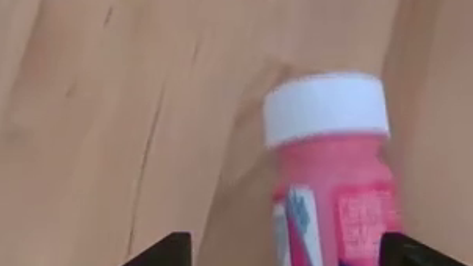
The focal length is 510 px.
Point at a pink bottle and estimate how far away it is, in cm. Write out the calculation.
Pixel: (326, 108)
Endpoints: (275, 218), (394, 205)
Size in pixels = √((394 - 275)² + (218 - 205)²) = 120 px
Real size ≈ 3.4 cm
Distance from the camera = focal length · real size / size in pixels = 510 · 3.4 / 120 = 14.4 cm
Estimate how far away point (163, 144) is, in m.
0.187
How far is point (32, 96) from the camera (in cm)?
19.9
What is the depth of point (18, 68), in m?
0.201
